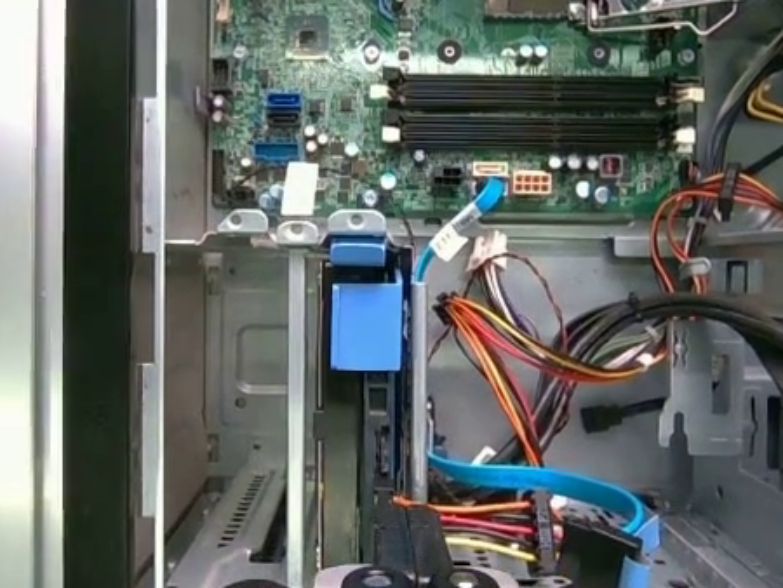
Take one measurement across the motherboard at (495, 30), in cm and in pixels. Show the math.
Actual size ~ 23.8 cm
Endpoints: (213, 30), (688, 30)
Apparent size = 688 - 213 = 475 px
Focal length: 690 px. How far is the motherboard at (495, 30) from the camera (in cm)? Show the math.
Distance from the camera = focal length * actual size / apparent size = 690 * 23.8 / 475 = 34.6 cm
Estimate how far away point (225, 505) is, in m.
0.30
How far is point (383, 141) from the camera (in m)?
0.34
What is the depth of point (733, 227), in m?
0.31
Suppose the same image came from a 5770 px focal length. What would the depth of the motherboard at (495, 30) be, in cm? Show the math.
Distance from the camera = focal length * actual size / apparent size = 5770 * 23.8 / 475 = 289.1 cm
